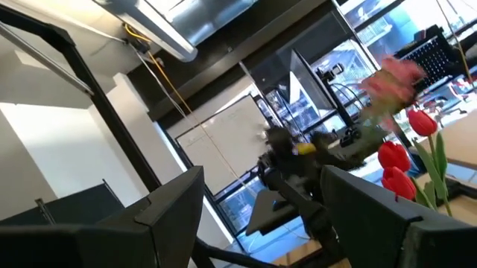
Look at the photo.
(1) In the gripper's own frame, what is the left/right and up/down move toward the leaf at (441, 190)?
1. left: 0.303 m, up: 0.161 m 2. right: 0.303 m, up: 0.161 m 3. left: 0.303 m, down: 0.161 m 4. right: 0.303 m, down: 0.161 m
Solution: 4
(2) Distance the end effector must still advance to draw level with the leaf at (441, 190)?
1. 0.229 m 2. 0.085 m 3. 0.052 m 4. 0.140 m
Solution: 1
